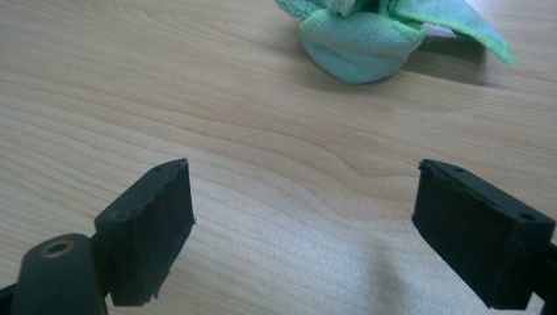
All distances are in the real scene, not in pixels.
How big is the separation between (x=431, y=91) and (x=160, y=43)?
20.0cm

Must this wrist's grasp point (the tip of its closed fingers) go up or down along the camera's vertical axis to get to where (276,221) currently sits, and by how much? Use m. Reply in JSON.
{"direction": "down", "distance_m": 0.023}

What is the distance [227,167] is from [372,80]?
4.05 inches

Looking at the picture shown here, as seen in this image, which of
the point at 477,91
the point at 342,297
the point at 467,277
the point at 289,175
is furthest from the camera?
the point at 477,91

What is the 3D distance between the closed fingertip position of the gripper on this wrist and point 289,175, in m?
0.03

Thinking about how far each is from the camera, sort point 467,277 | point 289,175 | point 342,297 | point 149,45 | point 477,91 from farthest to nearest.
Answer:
point 149,45 > point 477,91 > point 289,175 > point 342,297 > point 467,277

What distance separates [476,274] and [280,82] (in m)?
0.15

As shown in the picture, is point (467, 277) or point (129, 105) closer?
point (467, 277)

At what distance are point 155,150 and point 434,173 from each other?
0.14m

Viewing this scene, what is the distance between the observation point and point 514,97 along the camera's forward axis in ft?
0.54

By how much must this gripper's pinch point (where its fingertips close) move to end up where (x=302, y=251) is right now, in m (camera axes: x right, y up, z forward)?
(0.002, -0.034, 0.011)

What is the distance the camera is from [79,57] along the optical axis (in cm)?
22.3

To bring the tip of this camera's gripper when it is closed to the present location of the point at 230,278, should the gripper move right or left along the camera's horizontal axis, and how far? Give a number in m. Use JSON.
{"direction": "left", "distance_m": 0.029}

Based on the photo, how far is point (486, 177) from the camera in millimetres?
138

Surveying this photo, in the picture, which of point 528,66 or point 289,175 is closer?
point 289,175

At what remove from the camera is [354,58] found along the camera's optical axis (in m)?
0.17

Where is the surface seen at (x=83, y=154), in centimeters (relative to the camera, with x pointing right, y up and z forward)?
(-11.3, 0.2, 16.5)

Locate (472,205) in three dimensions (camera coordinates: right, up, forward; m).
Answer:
(0.049, -0.012, 0.071)

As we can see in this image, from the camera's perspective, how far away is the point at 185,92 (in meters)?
0.19

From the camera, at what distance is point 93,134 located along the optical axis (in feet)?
0.57

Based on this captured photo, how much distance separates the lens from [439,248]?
0.275 ft

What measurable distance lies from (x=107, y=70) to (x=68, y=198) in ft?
0.35

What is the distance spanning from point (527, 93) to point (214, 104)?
0.19 metres

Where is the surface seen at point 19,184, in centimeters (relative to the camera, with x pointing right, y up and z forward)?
(-14.2, -1.5, 15.6)

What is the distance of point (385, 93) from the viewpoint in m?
0.17

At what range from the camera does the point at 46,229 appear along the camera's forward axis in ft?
0.46
